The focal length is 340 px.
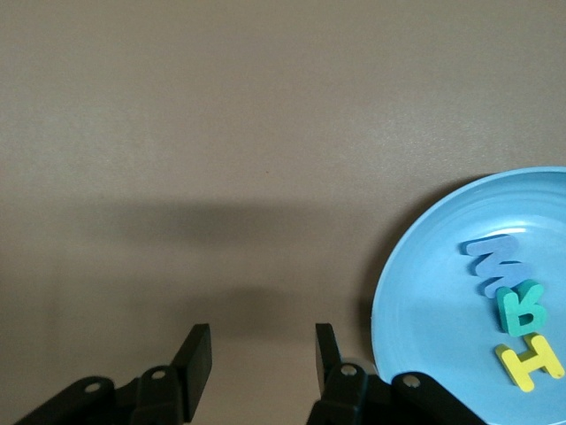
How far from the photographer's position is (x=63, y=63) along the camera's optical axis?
0.832ft

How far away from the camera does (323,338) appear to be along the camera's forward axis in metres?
0.14

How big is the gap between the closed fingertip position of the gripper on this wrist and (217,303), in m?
0.10

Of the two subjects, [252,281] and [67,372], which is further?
[67,372]

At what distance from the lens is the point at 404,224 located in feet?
0.77

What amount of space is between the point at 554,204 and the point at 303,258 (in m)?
0.16

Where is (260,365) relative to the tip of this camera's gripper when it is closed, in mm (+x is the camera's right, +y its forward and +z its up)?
(-7, 90, -53)

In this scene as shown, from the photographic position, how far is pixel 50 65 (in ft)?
0.84

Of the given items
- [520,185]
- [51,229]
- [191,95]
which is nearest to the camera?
[520,185]

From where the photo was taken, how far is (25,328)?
0.28m

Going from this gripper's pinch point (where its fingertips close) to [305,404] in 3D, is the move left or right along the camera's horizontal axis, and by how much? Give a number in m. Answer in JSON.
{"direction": "right", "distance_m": 0.026}

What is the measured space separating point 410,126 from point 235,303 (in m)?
0.17

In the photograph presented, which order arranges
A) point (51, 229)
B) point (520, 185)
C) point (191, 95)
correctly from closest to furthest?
point (520, 185)
point (191, 95)
point (51, 229)

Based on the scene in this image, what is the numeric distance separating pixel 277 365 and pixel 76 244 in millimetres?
180

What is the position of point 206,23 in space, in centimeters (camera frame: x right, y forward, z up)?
(-5.5, 23.9, 13.4)

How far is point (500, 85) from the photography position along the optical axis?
0.22 m

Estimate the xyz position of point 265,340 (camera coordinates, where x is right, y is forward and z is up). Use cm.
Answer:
(-1.4, 25.1, -9.3)

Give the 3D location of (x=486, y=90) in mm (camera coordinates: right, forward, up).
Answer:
(131, 221, 80)

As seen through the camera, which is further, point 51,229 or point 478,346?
point 51,229

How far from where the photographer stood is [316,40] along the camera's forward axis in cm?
23.1

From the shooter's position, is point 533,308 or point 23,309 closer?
point 533,308

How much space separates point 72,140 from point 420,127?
25.3 centimetres

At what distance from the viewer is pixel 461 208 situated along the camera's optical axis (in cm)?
21.6

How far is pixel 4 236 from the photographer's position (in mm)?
271

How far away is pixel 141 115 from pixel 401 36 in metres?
0.19

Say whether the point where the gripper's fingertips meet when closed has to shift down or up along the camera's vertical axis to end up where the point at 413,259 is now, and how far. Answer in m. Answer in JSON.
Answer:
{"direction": "up", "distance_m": 0.030}

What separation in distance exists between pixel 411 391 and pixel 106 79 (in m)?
0.27
